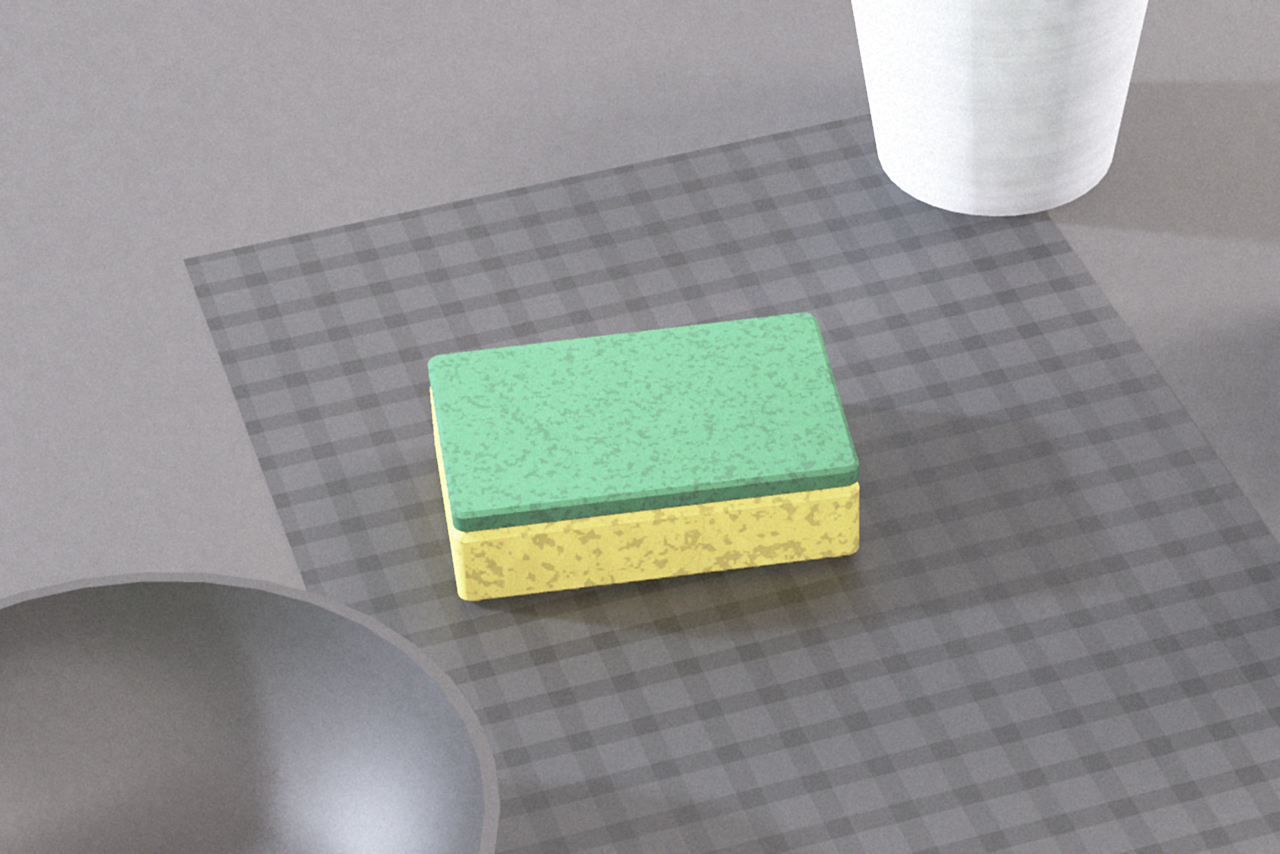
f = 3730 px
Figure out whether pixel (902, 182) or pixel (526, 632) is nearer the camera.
Pixel (526, 632).
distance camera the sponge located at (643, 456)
84.2 centimeters.
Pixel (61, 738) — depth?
79.4 centimeters.
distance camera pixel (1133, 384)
90.0 centimeters.
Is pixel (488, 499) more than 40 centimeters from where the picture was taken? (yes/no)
Yes.
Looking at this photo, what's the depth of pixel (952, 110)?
93.3 centimeters.
